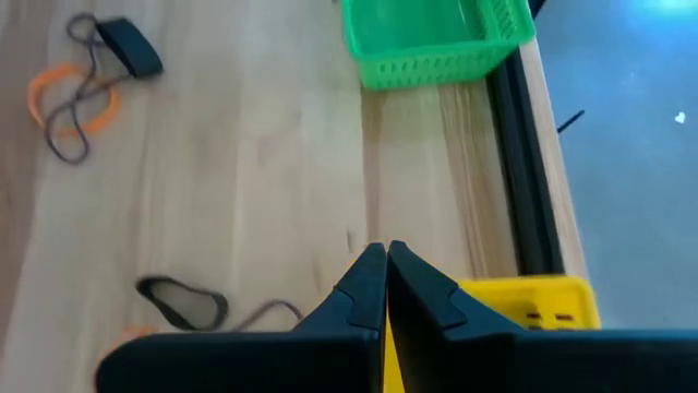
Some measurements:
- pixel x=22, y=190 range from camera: 0.24 metres
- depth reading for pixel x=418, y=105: 0.26 metres
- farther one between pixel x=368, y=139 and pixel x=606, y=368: pixel x=368, y=139
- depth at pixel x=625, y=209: 1.11 metres
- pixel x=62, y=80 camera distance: 0.26 metres
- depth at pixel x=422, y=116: 0.26 metres
